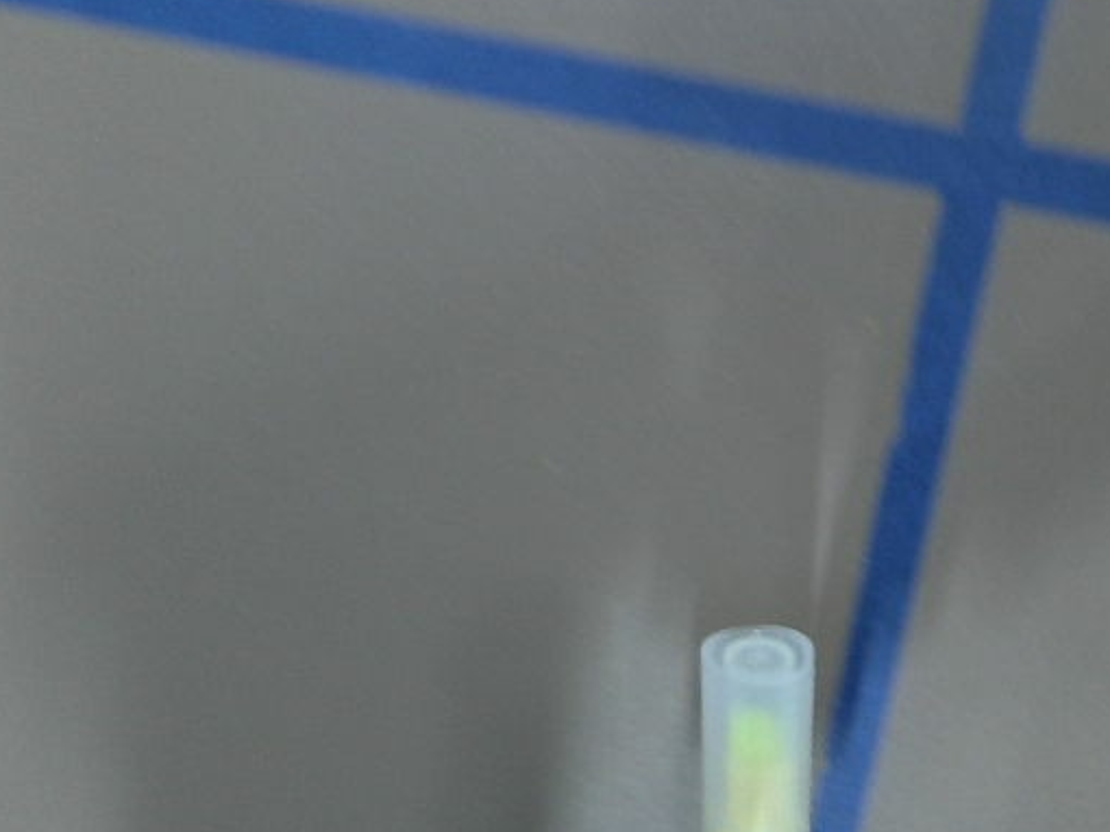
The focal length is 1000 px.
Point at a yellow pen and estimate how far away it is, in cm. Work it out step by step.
Pixel: (754, 669)
Edges: (704, 785), (810, 785)
Apparent size = 810 - 704 = 106 px
True size: about 1.8 cm
Depth = focal length * true size / apparent size = 1000 * 1.8 / 106 = 17.0 cm
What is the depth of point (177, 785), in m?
0.213
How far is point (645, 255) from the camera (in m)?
0.187
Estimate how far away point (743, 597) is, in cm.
19.9
